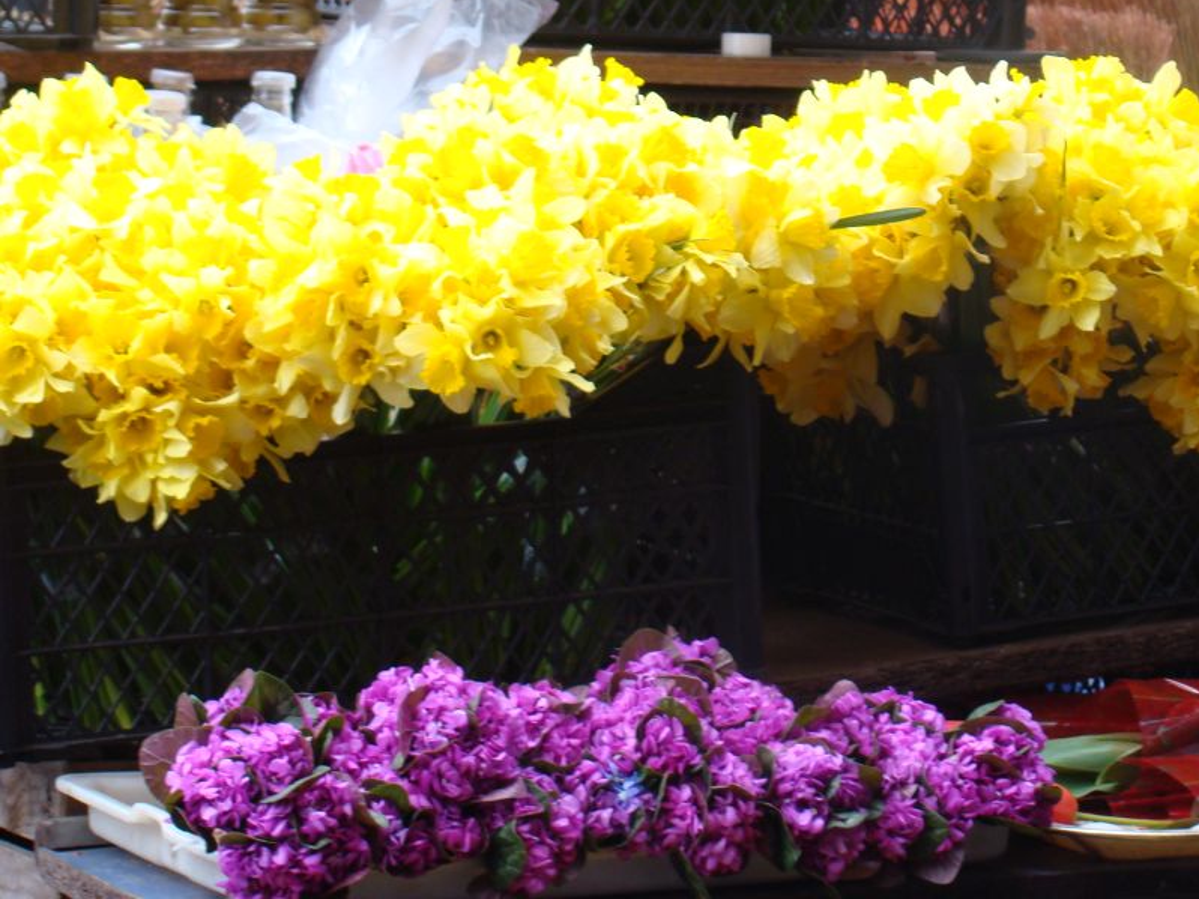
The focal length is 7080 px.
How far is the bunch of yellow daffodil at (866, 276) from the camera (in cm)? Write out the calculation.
Opposite edges: (881, 74), (881, 419)
Real span ≈ 26.0 cm
Span in pixels = 419 - 74 = 345 px
Distance = focal length * real span / span in pixels = 7080 * 26.0 / 345 = 533.6 cm
